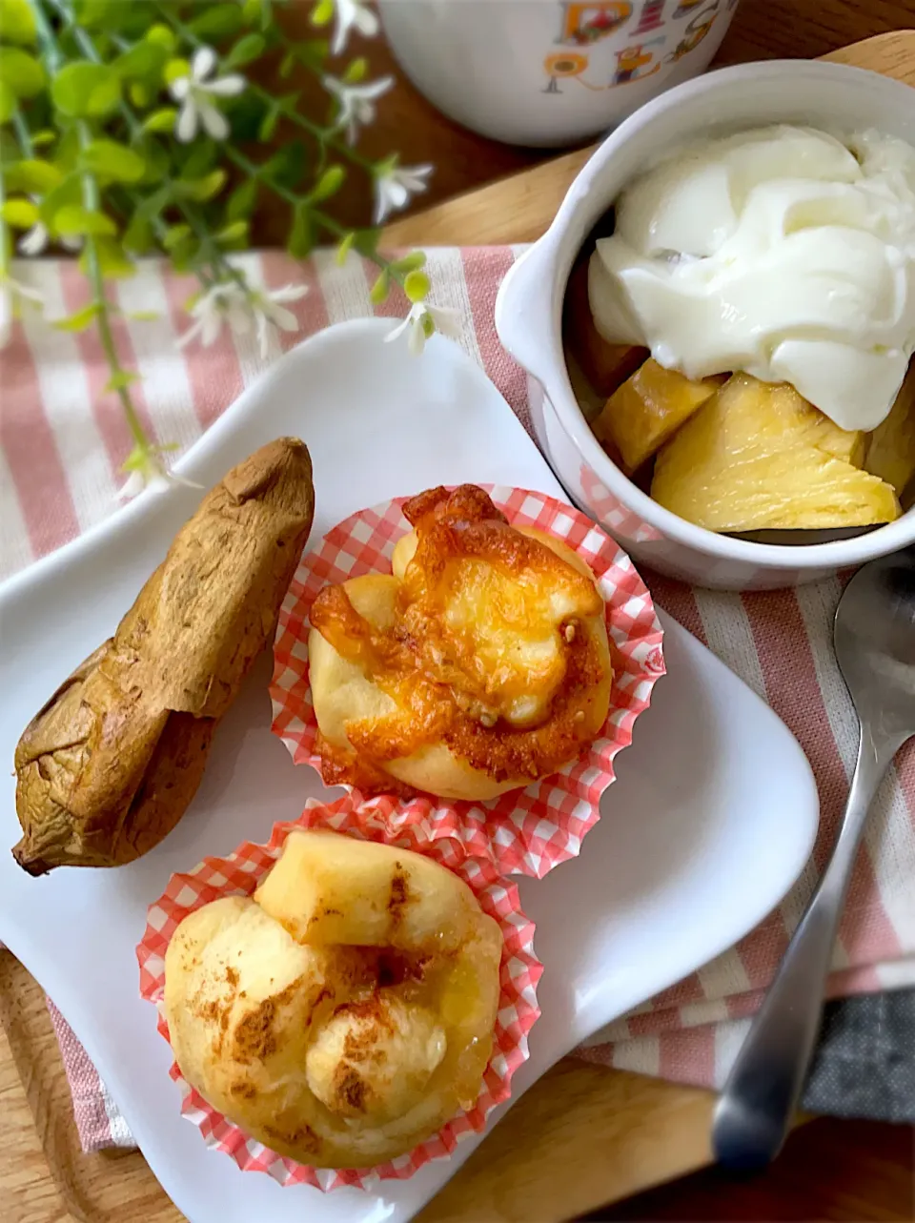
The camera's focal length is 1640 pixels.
Please work out how wide the cheese topped bun seen at (336,1001) is.
[A] 0.06 m
[B] 0.01 m
[C] 0.02 m
[D] 0.03 m
A
I need the length of the spoon handle.
[A] 0.09 m
[B] 0.19 m
A
What is the true length of the small white flower seen at (242,312), not its size in pixels? Roughly is fine.
0.02 m
Teleop here, how wide is the red gingham paper cup seen at (247,882) so I can set the jaws?
[A] 0.03 m
[B] 0.07 m
B
